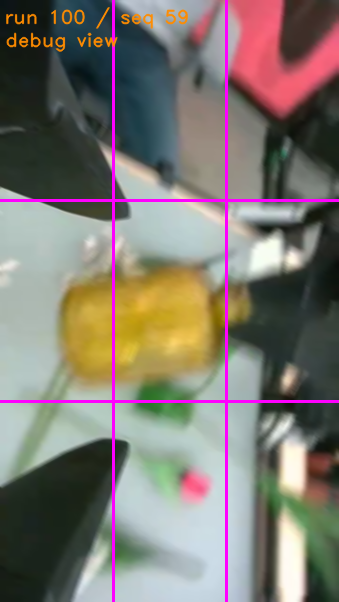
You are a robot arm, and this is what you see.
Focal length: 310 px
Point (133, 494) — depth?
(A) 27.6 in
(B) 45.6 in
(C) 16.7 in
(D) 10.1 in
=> (C)
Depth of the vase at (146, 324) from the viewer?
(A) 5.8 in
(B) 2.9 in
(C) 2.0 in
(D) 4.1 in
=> (A)
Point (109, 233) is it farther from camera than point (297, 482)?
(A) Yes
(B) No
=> (B)
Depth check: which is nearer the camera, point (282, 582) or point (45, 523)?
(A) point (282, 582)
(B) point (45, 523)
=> (B)
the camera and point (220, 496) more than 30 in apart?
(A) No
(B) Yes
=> (A)
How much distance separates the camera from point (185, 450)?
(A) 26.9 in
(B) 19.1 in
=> (B)
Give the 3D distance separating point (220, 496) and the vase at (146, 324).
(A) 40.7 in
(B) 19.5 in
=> (B)
